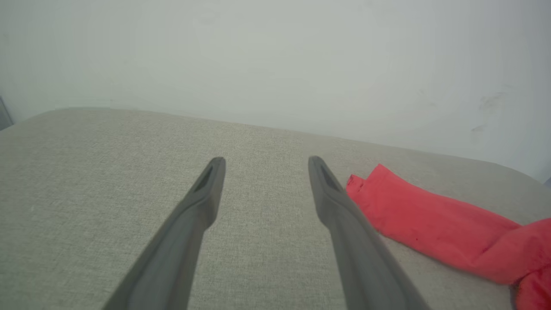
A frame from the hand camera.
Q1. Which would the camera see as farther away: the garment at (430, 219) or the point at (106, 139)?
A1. The point at (106, 139).

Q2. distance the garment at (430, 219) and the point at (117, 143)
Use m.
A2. 0.418 m.

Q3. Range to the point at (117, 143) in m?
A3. 0.299 m.

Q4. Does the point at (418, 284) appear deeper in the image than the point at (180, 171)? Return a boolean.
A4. False

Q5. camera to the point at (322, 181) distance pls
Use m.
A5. 0.087 m.

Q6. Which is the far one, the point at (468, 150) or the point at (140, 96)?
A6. The point at (468, 150).

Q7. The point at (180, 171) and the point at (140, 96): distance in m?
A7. 0.436 m.

